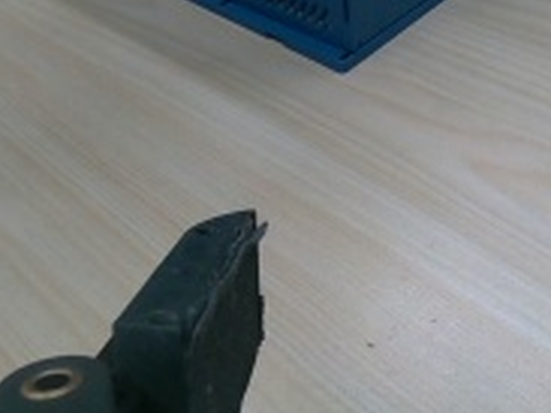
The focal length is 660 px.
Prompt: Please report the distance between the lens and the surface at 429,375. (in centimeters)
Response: 19.2 cm.

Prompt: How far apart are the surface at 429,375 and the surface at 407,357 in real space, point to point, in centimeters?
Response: They're about 0.9 cm apart.

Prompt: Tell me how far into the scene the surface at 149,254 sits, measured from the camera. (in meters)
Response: The depth is 0.242 m.

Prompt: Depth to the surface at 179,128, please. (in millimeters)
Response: It's 288 mm away.

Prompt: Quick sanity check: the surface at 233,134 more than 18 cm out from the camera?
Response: yes

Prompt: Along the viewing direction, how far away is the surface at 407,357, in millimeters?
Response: Approximately 197 mm.

